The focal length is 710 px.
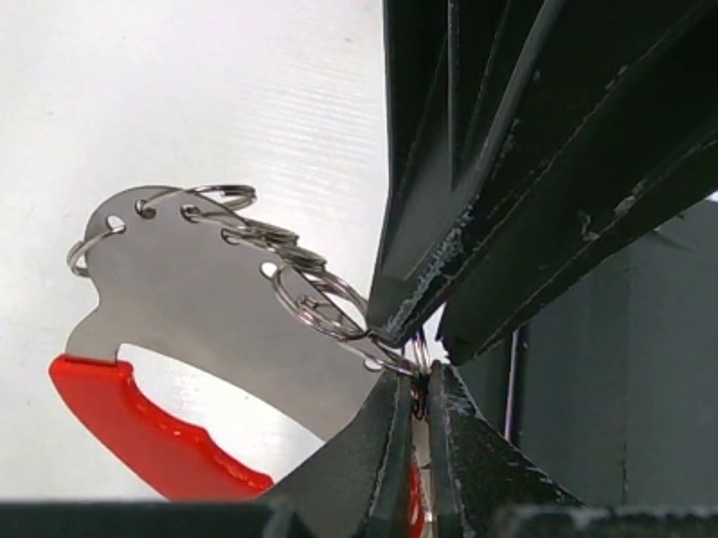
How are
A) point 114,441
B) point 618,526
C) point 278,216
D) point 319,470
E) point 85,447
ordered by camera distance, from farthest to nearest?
point 278,216, point 85,447, point 114,441, point 319,470, point 618,526

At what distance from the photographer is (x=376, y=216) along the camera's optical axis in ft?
1.29

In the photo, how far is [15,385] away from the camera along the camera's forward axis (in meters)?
0.33

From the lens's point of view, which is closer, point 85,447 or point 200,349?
point 200,349

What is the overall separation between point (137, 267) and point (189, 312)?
0.01 metres

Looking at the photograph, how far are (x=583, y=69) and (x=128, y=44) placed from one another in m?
0.36

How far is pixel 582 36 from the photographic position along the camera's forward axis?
3.67 inches

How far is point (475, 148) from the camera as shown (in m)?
0.12

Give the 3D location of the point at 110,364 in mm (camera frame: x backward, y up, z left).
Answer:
(-175, -23, 59)

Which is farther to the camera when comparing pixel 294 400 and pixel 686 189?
pixel 294 400

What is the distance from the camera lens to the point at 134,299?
6.31 inches

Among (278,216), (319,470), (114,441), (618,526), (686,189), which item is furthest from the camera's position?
(278,216)

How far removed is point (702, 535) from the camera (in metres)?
0.03

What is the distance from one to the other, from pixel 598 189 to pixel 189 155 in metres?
0.31

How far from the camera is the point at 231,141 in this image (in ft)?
1.29

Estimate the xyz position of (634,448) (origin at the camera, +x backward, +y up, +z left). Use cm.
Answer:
(-36.6, -9.7, -14.9)

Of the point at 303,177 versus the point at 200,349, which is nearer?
the point at 200,349

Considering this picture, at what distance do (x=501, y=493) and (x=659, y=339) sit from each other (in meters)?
0.35

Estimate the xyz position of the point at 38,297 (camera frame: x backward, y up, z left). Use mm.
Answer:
(-348, -14, 151)

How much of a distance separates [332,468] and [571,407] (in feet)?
1.01

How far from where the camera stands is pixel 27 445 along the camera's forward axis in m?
0.32

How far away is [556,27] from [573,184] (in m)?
0.03

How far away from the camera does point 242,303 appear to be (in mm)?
152
